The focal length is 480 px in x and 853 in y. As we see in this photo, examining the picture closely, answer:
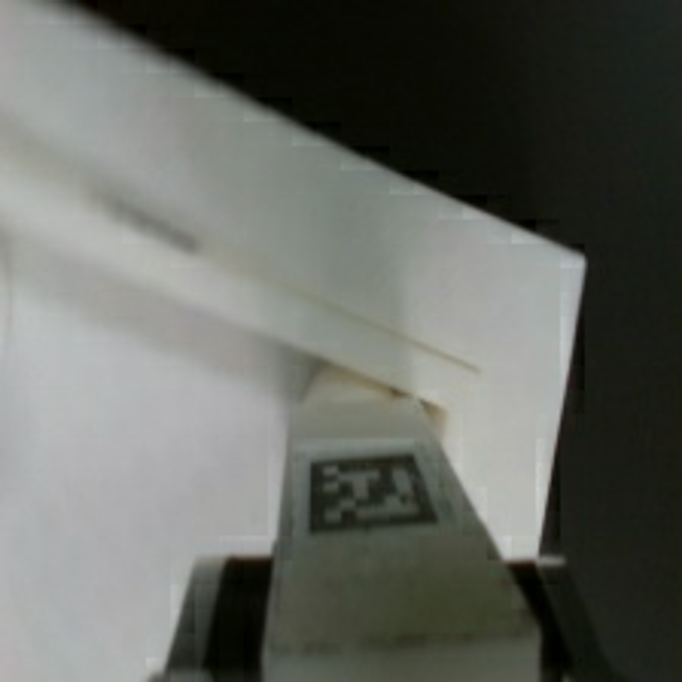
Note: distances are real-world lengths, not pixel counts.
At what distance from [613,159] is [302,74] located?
0.089 m

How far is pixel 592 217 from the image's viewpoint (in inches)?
5.48

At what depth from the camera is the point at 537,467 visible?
0.384 feet

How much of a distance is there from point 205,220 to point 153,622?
0.079 metres

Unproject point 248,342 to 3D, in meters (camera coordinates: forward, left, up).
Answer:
(0.141, 0.029, -0.001)

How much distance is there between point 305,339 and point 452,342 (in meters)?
0.035

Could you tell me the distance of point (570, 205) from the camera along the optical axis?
0.139m

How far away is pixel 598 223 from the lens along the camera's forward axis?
0.139m

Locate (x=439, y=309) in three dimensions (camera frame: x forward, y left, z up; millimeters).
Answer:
(114, -22, 4)

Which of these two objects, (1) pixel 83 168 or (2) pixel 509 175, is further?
(2) pixel 509 175

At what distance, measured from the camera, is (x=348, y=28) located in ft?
0.441

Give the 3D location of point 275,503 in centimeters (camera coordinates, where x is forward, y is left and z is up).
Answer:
(14.6, 2.1, -2.9)

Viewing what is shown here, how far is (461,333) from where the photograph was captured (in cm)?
11.4

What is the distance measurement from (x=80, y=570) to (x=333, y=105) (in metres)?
0.110

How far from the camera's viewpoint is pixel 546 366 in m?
0.115

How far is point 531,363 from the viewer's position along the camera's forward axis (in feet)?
0.377

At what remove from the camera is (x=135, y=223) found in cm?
11.2

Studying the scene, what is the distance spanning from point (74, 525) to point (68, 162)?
0.068 meters

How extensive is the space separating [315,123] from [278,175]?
0.030 metres

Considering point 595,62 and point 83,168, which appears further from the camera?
point 595,62
